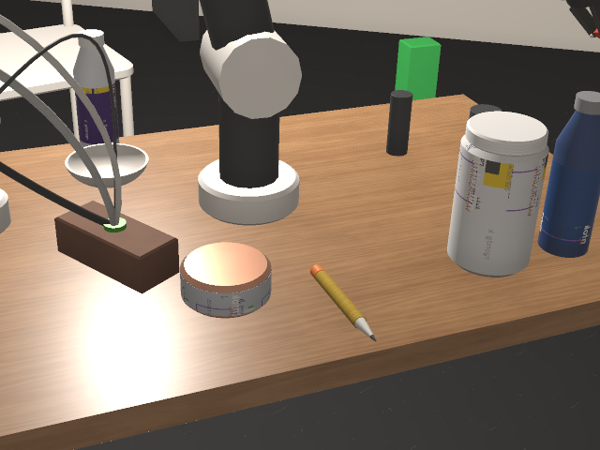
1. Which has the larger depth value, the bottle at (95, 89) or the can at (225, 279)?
bottle
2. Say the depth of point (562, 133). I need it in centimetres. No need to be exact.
91
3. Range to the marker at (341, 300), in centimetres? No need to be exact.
85
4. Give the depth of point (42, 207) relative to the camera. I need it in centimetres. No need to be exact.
101
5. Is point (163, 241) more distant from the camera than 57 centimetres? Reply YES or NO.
YES
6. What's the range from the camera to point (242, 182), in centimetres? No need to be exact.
98
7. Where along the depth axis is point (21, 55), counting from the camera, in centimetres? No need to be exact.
236
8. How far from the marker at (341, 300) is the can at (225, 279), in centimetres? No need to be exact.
11
